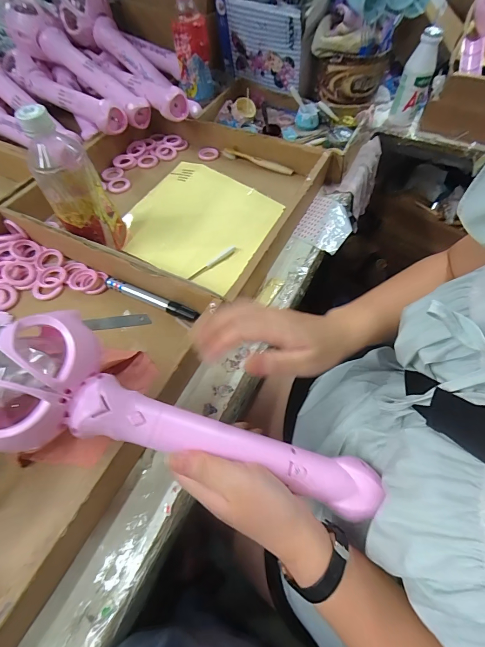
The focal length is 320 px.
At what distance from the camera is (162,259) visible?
45.3 centimetres

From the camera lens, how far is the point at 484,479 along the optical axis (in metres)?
0.189

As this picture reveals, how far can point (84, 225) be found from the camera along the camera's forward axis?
411 millimetres

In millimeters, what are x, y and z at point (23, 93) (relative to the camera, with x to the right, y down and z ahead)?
(-388, -407, 567)

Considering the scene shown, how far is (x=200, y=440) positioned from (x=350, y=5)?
0.729 m

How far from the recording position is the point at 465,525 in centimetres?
18.3

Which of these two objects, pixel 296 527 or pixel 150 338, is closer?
pixel 296 527

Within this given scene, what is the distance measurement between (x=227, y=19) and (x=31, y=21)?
1.143 feet

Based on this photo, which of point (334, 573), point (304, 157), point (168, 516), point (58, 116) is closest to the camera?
point (334, 573)

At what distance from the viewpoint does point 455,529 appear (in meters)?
0.186

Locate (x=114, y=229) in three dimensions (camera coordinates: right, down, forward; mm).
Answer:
(-175, -128, 439)

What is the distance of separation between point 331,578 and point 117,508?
19.6 centimetres

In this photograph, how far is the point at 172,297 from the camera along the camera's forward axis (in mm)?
399

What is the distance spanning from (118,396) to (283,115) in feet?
2.217

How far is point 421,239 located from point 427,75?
459 millimetres

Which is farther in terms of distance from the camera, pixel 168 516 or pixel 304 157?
pixel 304 157

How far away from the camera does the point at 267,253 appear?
15.87 inches

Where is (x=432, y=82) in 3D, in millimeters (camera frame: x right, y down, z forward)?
(366, -464, 619)

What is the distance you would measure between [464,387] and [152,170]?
1.893 feet

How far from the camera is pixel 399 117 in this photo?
639 millimetres

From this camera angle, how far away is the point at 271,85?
2.147ft

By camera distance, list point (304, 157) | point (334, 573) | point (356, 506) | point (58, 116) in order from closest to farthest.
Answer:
point (334, 573), point (356, 506), point (304, 157), point (58, 116)
